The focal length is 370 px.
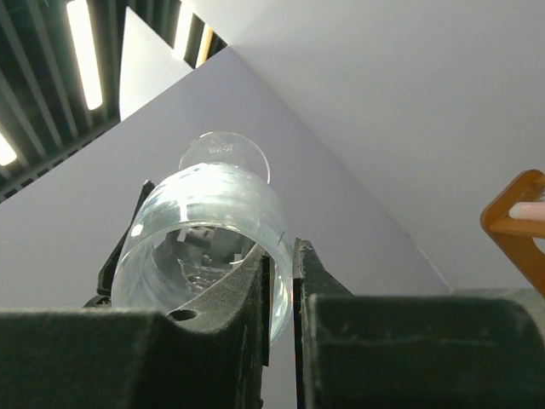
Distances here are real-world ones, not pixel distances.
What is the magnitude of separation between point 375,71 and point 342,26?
0.330 feet

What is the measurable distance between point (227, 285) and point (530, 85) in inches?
22.65

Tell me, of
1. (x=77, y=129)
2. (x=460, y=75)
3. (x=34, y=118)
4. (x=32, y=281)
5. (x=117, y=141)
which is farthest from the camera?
(x=77, y=129)

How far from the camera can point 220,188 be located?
14.7 cm

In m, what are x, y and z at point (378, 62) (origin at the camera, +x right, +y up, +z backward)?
(0.195, 0.260, -0.662)

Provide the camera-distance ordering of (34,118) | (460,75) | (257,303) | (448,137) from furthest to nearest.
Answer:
(34,118) > (448,137) > (460,75) > (257,303)

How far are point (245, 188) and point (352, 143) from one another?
77.5 centimetres

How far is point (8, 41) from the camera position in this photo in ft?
6.66

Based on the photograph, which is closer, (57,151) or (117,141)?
(117,141)

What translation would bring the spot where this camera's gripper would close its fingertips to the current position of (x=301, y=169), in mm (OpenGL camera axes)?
(70, 108, -789)

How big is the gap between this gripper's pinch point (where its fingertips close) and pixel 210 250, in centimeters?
4.0

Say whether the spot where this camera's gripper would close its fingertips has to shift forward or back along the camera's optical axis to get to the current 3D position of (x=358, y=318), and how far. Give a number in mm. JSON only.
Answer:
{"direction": "back", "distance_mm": 116}

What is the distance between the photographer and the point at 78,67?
2585 millimetres

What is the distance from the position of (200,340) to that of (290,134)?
92.9cm

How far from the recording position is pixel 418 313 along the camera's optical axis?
33 millimetres

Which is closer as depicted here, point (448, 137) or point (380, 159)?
point (448, 137)

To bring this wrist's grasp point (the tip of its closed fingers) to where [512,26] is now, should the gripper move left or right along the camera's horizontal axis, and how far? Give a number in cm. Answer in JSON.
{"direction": "right", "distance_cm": 31.0}

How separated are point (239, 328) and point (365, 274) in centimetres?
89.7

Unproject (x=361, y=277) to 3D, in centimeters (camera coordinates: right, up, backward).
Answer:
(22.5, -18.3, -91.6)

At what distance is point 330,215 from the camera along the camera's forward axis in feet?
3.06

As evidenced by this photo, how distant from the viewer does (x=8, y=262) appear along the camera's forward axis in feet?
2.40

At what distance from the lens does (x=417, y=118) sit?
2.241 feet

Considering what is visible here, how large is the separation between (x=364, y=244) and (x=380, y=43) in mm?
494

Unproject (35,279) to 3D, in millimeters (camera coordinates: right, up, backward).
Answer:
(-450, -142, -736)

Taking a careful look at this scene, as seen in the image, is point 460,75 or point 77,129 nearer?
point 460,75

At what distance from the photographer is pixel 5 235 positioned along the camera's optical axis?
0.74m

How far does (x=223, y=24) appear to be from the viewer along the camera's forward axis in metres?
0.94
